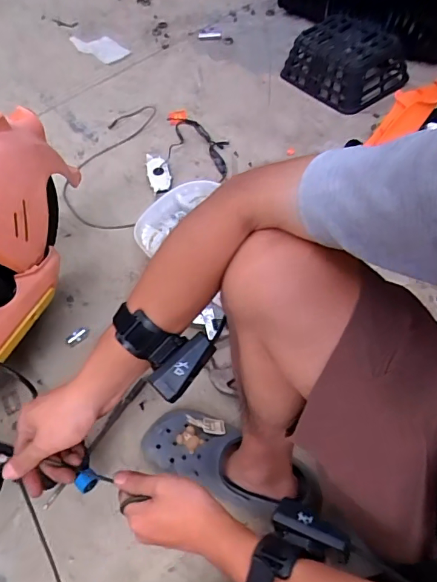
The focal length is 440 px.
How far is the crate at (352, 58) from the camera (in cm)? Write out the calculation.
Edge pixels: (301, 33), (397, 90)
Actual size: about 33.6 cm
Apparent size = sqrt((397 - 301)^2 + (90 - 33)^2) = 112 px
Depth = focal length * actual size / apparent size = 440 * 33.6 / 112 = 132.0 cm
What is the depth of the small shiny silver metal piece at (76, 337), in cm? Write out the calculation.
Edge pixels: (67, 345), (88, 328)
Actual size: about 5.1 cm
Apparent size = sqrt((88 - 67)^2 + (345 - 328)^2) = 27 px
Depth = focal length * actual size / apparent size = 440 * 5.1 / 27 = 83.1 cm
